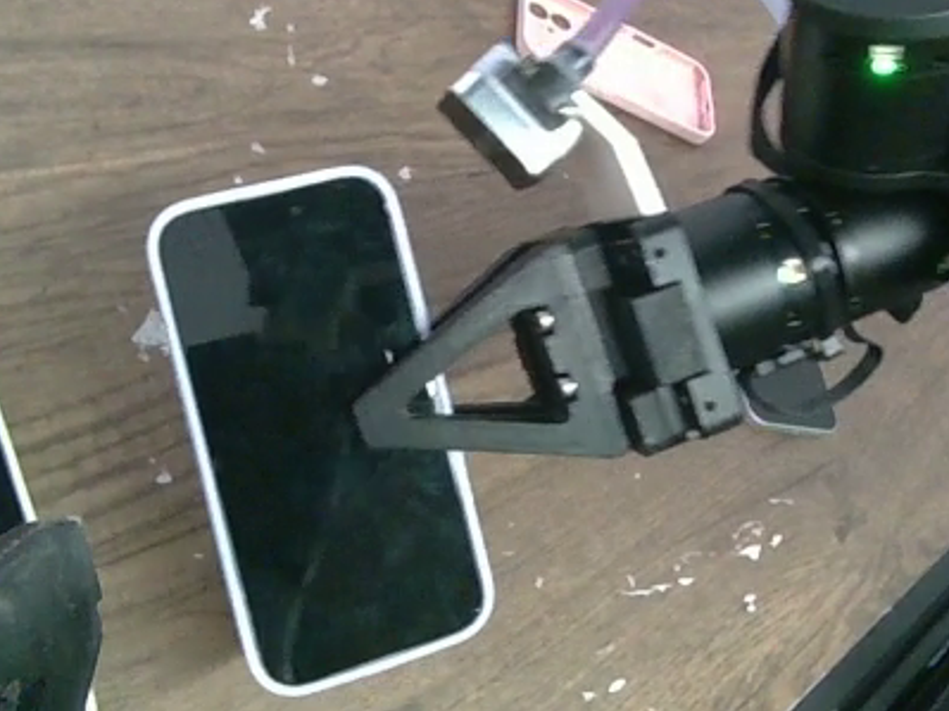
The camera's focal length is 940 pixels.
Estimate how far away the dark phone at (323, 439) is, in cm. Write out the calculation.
Physical span ≈ 14.5 cm
Endpoints: (261, 189), (379, 662)
Span in the image = √((379 - 261)² + (662 - 189)²) = 487 px
Depth = focal length · physical span / span in the image = 940 · 14.5 / 487 = 28.0 cm
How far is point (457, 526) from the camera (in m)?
0.289
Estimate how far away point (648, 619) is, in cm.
40.4
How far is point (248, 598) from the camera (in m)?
0.260
